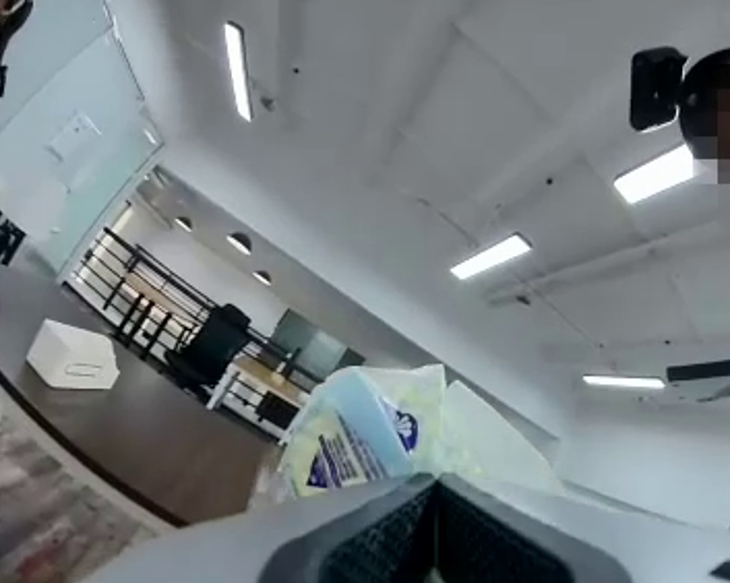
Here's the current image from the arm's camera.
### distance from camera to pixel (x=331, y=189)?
roughly 4.60 m

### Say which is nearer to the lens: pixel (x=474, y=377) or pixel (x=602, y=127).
pixel (x=602, y=127)

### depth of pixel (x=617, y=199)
roughly 2.22 m

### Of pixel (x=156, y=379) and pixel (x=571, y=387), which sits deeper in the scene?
pixel (x=571, y=387)

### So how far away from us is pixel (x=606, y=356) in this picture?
roughly 3.72 m

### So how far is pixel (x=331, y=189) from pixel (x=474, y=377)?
roughly 3.60 m

